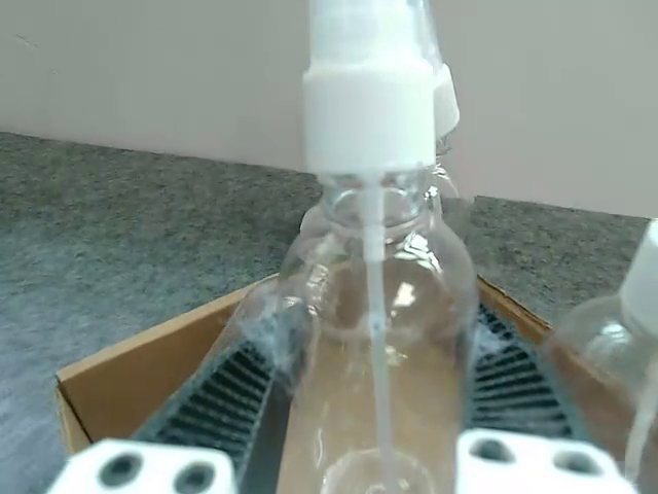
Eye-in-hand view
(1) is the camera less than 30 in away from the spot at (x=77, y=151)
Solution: yep
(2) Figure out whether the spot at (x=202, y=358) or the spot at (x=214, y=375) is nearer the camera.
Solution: spot at (x=214, y=375)
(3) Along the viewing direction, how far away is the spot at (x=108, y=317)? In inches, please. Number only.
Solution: 9.0
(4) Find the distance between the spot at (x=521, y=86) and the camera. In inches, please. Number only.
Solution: 10.8
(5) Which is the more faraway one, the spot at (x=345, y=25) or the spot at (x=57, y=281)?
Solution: spot at (x=57, y=281)
